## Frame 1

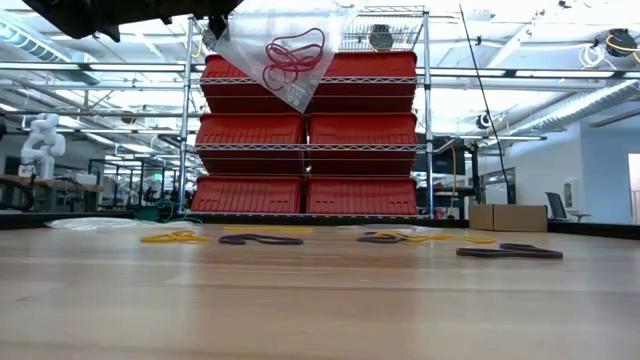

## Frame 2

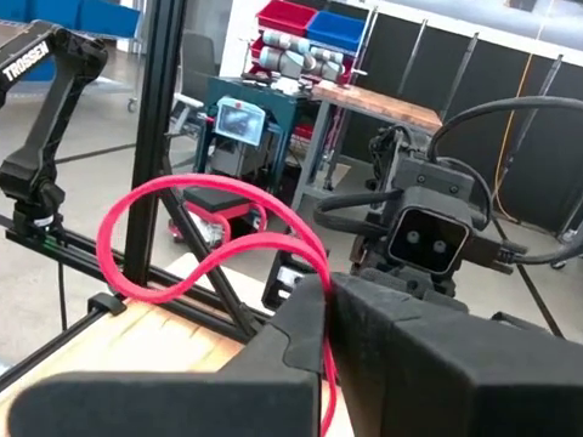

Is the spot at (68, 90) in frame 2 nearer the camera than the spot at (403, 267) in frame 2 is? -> No.
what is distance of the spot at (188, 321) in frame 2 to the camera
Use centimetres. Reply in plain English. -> Approximately 65.9 centimetres.
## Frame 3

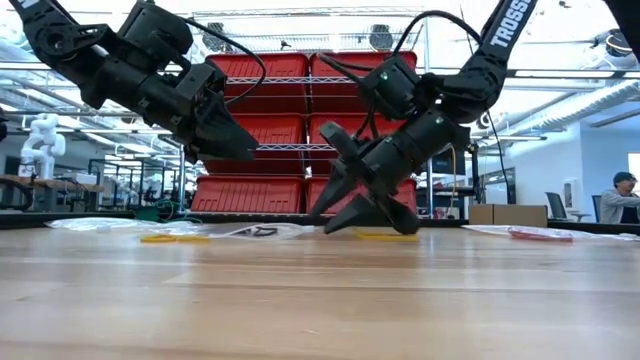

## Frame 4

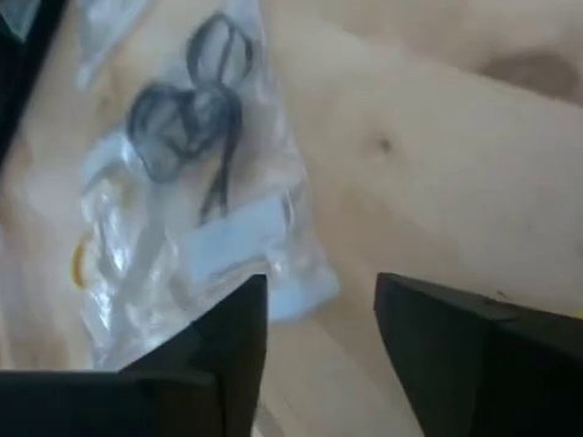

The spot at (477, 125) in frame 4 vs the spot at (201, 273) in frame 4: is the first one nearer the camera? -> Yes.
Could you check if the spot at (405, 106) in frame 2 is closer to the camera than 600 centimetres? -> Yes.
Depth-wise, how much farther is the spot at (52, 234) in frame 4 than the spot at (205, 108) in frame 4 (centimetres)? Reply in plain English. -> My estimate is 9.1 centimetres.
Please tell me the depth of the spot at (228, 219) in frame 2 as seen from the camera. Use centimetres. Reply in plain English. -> 225.3 centimetres.
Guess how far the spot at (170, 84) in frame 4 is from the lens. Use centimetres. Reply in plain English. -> Somewhere near 21.0 centimetres.
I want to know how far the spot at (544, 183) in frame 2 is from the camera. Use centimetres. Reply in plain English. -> 416.2 centimetres, roughly.
